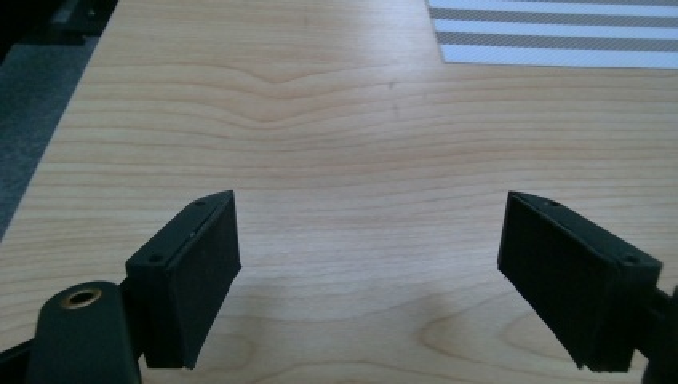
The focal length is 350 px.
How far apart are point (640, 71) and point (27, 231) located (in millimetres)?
295

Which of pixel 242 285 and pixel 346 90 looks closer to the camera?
pixel 242 285

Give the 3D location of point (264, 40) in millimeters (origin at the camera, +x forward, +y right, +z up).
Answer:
(182, -39, 80)

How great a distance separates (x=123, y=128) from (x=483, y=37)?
18.9cm

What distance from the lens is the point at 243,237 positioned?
128 millimetres

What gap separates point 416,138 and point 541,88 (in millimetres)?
77

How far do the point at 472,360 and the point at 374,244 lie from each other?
1.95 inches

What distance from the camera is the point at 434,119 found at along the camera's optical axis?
0.531 ft

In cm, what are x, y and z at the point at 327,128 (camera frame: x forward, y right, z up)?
(15.5, -0.5, 2.8)

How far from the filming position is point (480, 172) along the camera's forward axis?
148mm

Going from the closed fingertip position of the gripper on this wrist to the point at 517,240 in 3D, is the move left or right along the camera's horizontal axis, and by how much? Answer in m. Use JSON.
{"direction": "right", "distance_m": 0.036}

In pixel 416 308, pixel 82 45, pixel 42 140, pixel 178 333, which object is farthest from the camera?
pixel 82 45

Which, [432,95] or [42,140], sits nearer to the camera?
[432,95]

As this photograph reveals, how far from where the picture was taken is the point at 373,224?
13.3cm

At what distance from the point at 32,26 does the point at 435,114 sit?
5.374 ft

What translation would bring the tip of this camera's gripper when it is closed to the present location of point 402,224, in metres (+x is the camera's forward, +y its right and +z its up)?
(0.021, 0.015, -0.005)

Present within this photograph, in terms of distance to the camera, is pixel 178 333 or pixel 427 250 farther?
pixel 427 250

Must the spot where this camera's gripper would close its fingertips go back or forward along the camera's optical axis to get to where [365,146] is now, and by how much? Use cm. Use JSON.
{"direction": "forward", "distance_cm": 3.8}

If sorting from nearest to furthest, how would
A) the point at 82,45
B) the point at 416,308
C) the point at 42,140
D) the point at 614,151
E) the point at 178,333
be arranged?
the point at 178,333 < the point at 416,308 < the point at 614,151 < the point at 42,140 < the point at 82,45

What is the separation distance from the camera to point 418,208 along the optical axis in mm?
138

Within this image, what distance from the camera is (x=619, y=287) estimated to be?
62 millimetres

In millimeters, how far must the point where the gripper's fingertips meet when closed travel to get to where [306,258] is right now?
30

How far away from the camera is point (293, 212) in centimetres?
13.4

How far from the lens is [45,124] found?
3.411 ft

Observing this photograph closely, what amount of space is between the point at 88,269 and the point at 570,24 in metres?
0.27

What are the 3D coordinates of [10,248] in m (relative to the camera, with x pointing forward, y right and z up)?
(0.121, -0.116, -0.020)

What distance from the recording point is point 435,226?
134mm
